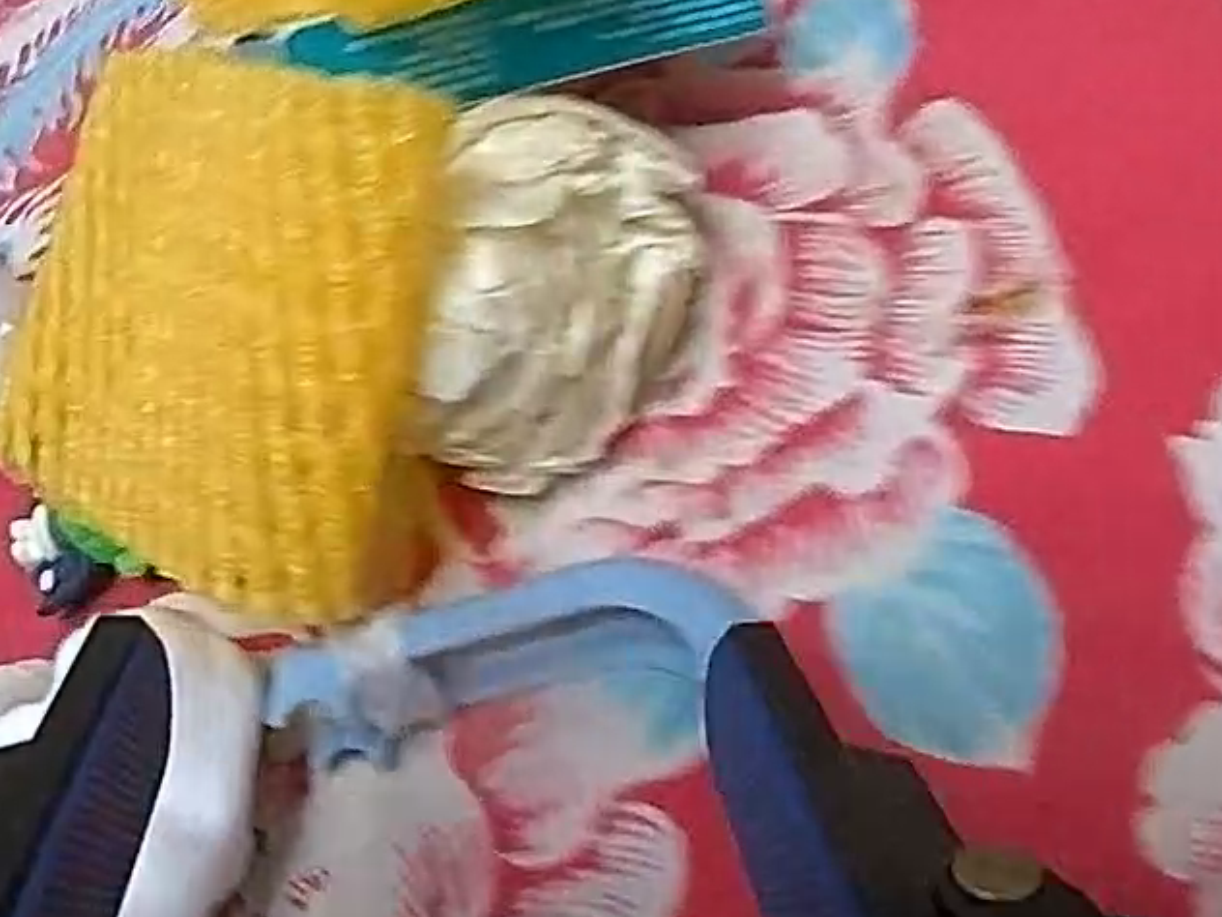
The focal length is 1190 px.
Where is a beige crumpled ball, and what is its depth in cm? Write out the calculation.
Pixel: (584, 277)
Opposite edges: (545, 496), (597, 100)
Size in the image = √((597 - 545)² + (496 - 100)²) = 399 px
True size ≈ 6.6 cm
Distance from the camera = focal length × true size / size in the image = 1190 × 6.6 / 399 = 19.7 cm
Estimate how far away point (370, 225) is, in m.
0.158
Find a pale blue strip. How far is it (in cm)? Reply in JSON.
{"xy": [546, 625], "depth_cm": 16.5}
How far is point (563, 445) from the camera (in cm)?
18.5
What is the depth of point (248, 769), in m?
0.162
